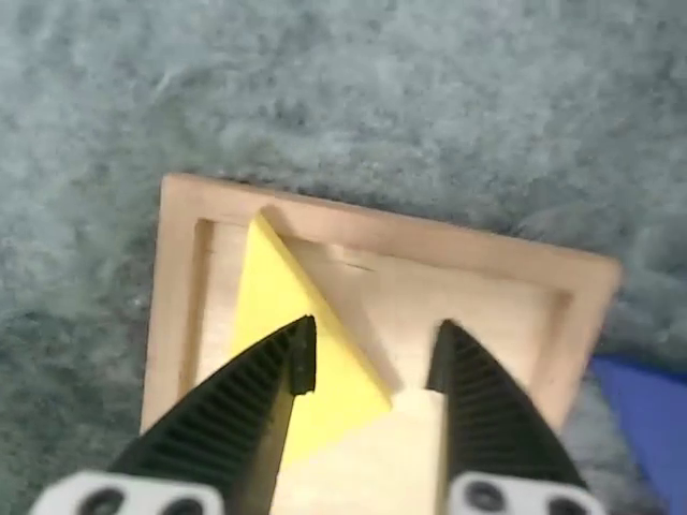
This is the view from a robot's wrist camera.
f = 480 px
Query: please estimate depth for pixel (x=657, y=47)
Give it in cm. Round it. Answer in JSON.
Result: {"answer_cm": 12}
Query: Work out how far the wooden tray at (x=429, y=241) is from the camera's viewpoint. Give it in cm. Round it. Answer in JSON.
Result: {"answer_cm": 13}
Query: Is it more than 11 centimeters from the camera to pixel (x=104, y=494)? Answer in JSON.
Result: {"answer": false}
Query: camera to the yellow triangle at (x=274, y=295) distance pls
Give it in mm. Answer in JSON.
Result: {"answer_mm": 125}
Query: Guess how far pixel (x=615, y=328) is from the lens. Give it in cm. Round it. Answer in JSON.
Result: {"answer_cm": 14}
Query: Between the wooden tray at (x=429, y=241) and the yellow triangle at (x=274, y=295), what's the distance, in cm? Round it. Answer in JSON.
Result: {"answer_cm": 4}
